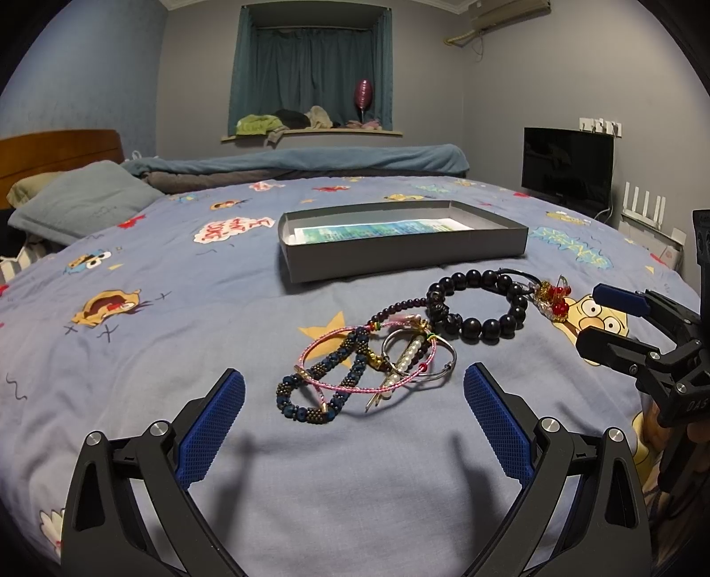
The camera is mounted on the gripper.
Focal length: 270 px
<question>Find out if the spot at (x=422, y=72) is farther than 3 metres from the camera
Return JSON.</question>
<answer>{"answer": false}</answer>
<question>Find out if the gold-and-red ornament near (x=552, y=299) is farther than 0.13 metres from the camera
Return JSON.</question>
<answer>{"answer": true}</answer>
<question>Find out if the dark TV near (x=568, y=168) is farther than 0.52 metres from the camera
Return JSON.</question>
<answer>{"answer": true}</answer>
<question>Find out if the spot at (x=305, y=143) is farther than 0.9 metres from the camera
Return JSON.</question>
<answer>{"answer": true}</answer>
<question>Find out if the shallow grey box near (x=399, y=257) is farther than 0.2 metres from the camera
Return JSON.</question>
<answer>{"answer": true}</answer>
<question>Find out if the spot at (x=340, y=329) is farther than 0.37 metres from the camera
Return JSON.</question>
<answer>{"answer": false}</answer>
